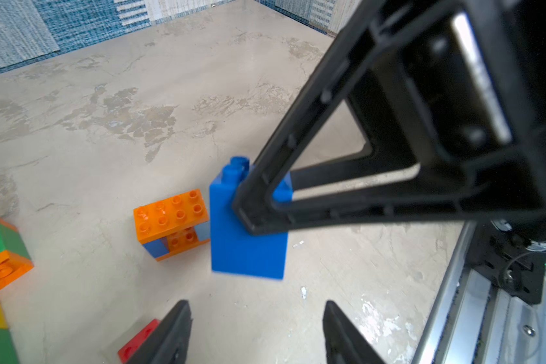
Relative to the gripper's fingertips, the blue lego brick near (247, 254) is positioned 0.005 metres to the left, 0.023 metres up and 0.008 metres forward.
